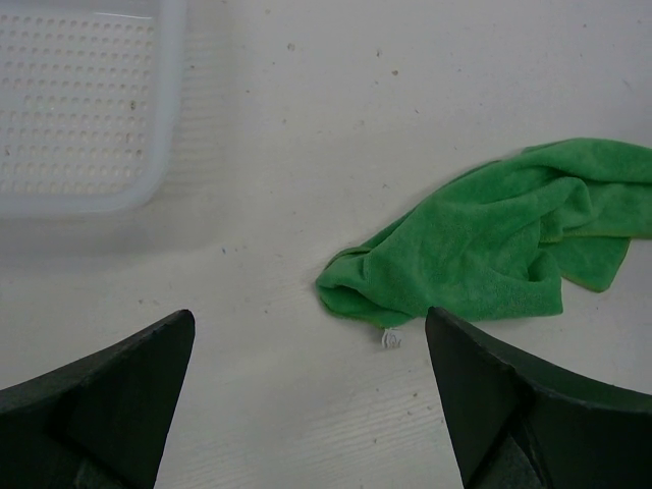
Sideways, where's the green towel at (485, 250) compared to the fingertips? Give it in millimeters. 140 to the right
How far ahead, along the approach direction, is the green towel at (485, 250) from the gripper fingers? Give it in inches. 5.6
